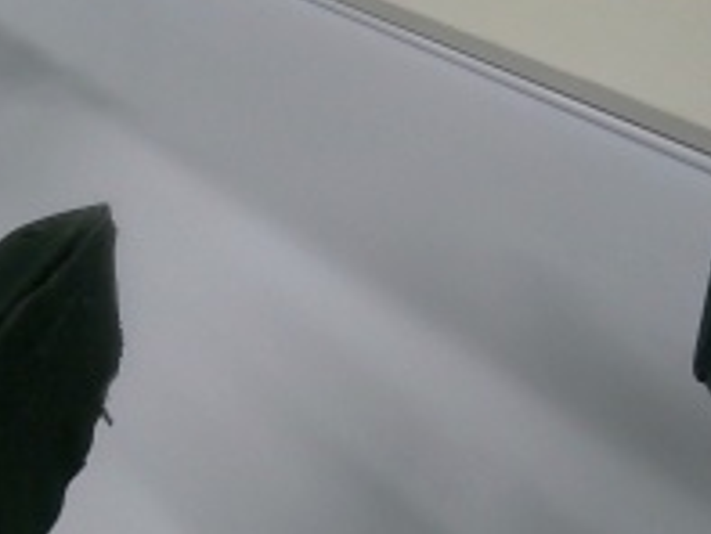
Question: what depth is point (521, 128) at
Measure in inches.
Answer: 9.4 in

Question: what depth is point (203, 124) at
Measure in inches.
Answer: 10.5 in

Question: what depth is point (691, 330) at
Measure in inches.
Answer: 7.6 in

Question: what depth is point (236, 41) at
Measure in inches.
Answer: 11.3 in

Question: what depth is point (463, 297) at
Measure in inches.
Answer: 8.2 in

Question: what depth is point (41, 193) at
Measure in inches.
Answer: 10.2 in

